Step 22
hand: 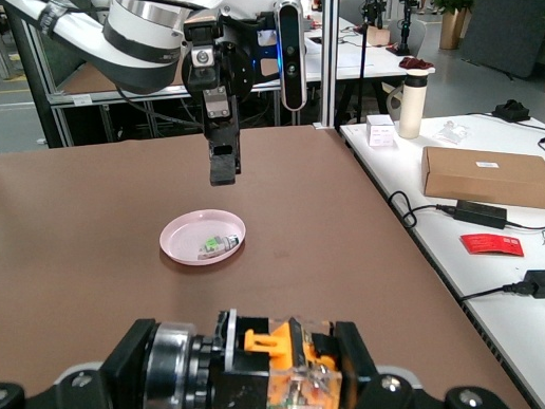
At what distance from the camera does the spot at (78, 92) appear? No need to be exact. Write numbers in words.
one hundred eighty-seven centimetres
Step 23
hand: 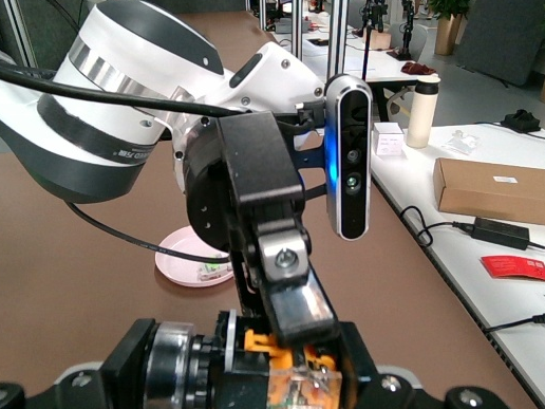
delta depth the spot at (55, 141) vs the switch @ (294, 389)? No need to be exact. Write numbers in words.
sixteen centimetres
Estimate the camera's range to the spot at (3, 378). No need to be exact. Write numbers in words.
sixty centimetres
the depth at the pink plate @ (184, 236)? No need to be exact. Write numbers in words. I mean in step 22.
ninety centimetres
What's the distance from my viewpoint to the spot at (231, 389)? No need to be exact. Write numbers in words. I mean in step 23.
thirteen centimetres
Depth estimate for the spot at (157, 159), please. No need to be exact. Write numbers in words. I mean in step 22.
one hundred twenty-five centimetres
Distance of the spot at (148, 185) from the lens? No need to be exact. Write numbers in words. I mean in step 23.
one hundred seven centimetres
